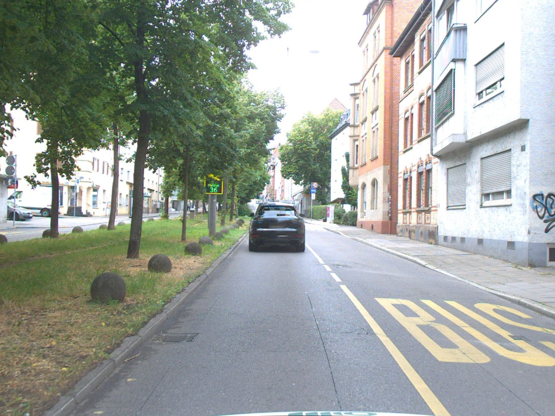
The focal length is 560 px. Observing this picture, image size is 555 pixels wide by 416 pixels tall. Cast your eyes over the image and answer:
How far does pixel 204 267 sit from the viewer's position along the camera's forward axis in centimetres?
1295

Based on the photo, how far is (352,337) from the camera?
22.1 feet

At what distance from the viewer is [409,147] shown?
2912 centimetres

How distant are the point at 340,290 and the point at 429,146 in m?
15.9

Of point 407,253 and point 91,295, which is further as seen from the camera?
point 407,253

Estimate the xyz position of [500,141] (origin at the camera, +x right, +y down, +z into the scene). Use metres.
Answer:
(6.81, -1.93, 16.81)

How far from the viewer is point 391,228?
114 feet

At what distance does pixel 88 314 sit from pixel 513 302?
23.0ft

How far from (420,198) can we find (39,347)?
22.9 m

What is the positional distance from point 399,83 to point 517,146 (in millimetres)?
20223

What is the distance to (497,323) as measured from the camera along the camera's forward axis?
7756 mm

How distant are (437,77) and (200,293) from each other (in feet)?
52.9

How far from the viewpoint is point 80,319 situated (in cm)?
692

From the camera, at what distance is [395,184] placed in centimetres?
3474

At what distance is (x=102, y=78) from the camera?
44.1 ft

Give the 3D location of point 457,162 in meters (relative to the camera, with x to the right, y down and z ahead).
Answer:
(6.76, -1.64, 20.75)

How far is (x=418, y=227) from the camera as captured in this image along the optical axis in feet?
85.8

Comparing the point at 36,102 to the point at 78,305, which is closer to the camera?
the point at 78,305

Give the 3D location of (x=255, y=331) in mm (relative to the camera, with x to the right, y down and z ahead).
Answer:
(-272, 1482, 7094)

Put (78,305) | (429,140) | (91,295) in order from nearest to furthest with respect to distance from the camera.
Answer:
(78,305), (91,295), (429,140)

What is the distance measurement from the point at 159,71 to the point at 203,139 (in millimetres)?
6487

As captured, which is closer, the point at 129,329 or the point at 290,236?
the point at 129,329

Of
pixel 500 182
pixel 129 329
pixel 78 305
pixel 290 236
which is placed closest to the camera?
pixel 129 329
